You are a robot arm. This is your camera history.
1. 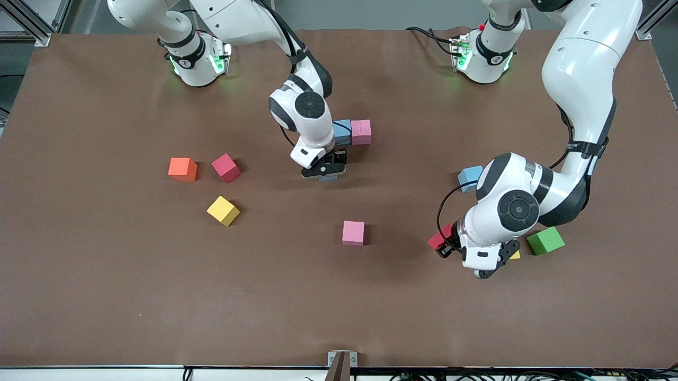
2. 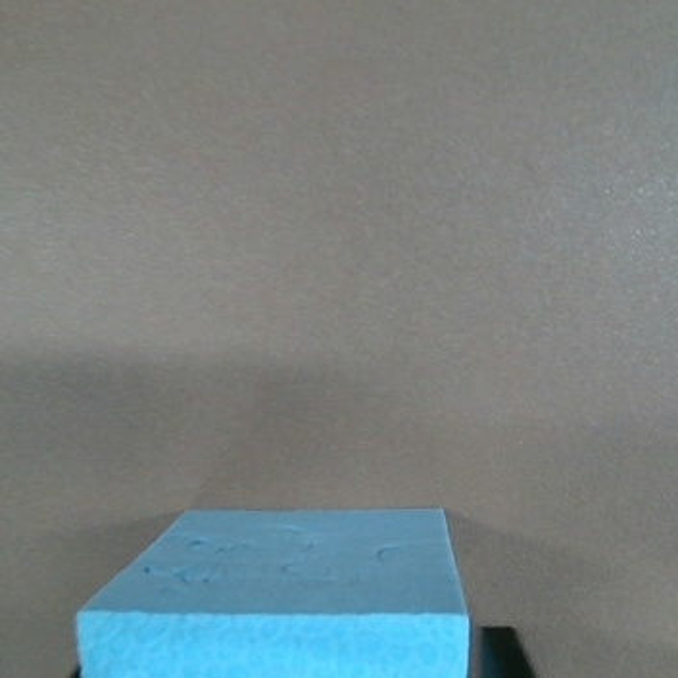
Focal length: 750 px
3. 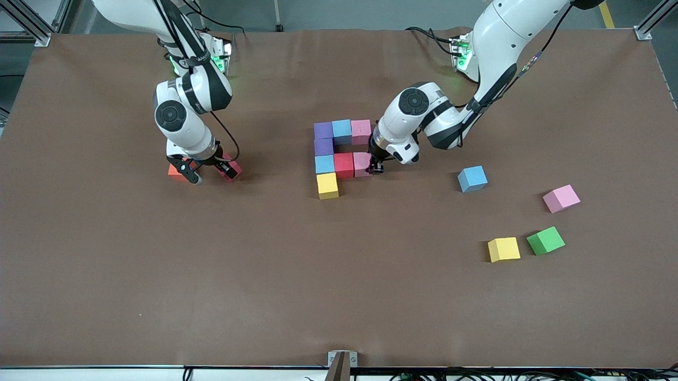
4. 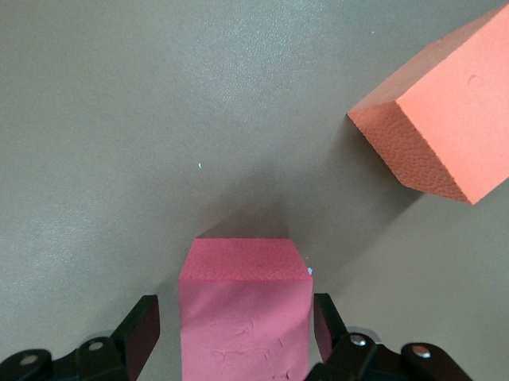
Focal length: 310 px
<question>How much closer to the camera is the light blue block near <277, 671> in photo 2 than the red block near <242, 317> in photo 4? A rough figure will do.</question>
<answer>2 cm.</answer>
